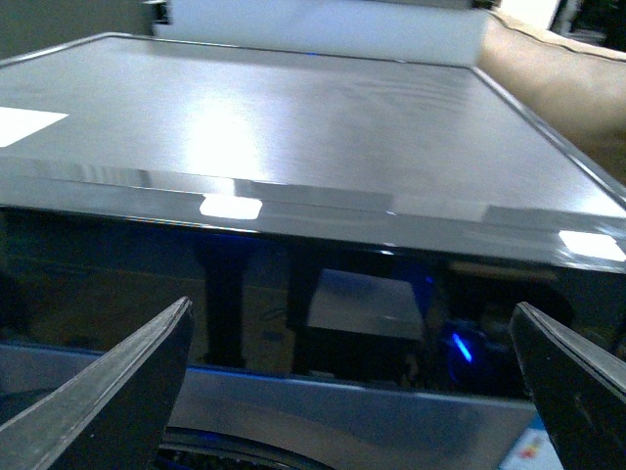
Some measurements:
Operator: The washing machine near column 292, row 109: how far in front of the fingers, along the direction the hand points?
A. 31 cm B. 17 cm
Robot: A.
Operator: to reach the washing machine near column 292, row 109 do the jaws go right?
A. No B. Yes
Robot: A.
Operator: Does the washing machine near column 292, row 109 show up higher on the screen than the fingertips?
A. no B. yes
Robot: B.
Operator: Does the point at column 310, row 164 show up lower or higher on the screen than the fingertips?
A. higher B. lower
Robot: A.
